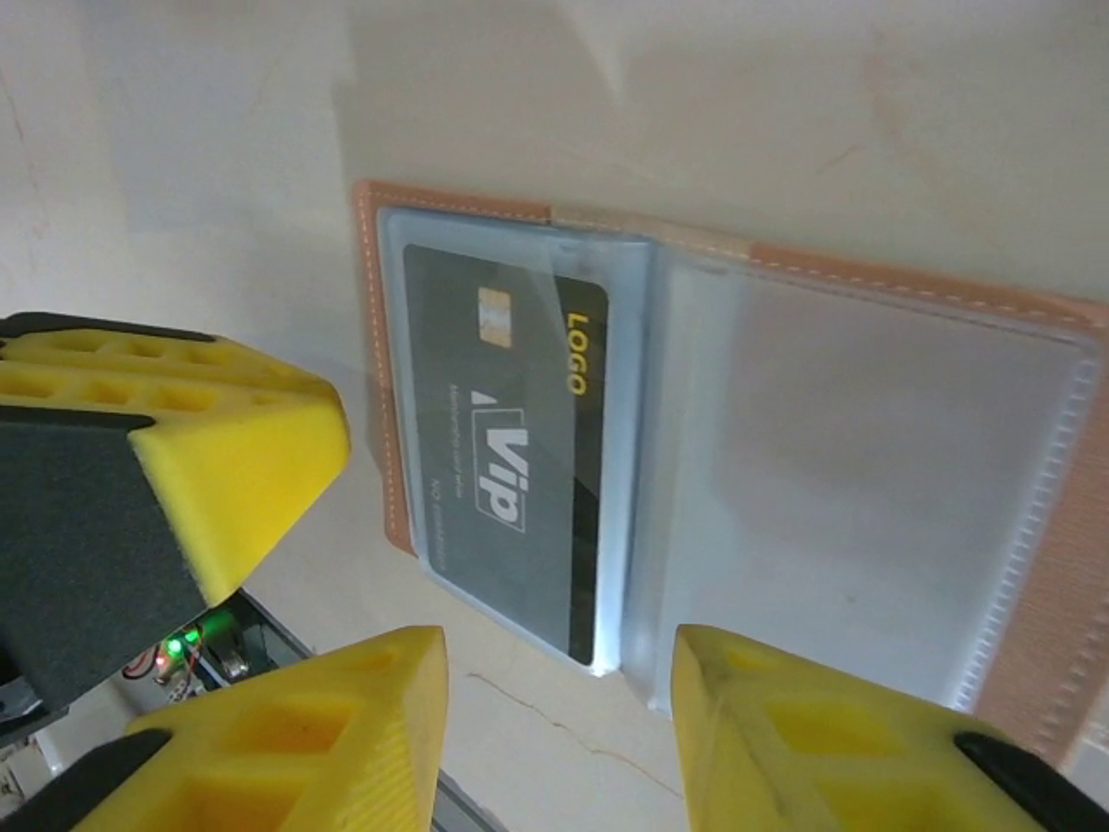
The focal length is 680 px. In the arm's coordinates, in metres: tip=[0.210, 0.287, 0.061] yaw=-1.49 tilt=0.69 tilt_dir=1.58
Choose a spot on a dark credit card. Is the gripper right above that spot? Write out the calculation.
Dark credit card: pixel (503, 468)
Spot straight below the gripper: (714, 525)
Gap right in the image ≈ -0.046 m
Gap up in the image ≈ -0.001 m
Image right, in the arm's axes = (cos(yaw), sin(yaw)) = (cos(-1.49), sin(-1.49)) = (0.081, -0.997)
Image up, in the arm's axes = (-sin(yaw), cos(yaw)) = (0.997, 0.081)
Move = gap right * image right + gap up * image up = -0.046 * (0.081, -0.997) + (-0.001) * (0.997, 0.081) = (-0.005, 0.046) m
Goal = tip + move = (0.210, 0.287) + (-0.005, 0.046) = (0.205, 0.333) m
Length of the move = sqrt((-0.005)^2 + 0.046^2) = 0.046 m
Lined up (within 0.02 m)? 0.046 >= 0.02, so no
